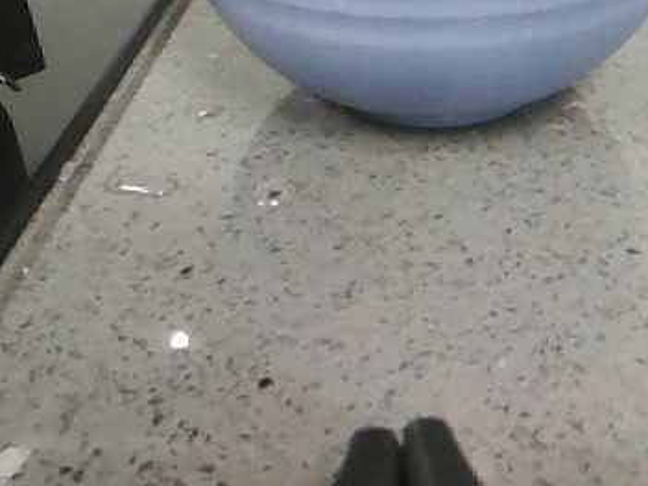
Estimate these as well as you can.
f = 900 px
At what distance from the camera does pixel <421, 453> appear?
10.2 cm.
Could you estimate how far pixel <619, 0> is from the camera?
20.7 cm.
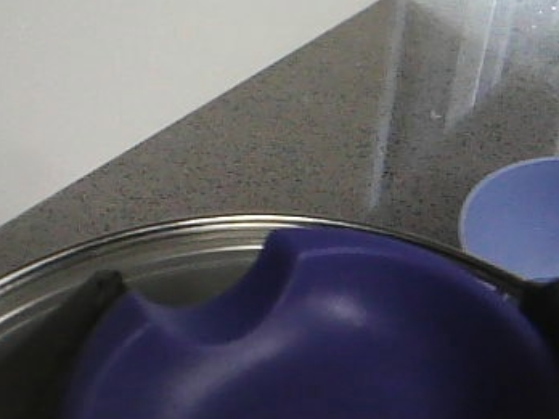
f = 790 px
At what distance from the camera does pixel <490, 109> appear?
54.1 cm.
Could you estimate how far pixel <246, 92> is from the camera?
53.3 cm.
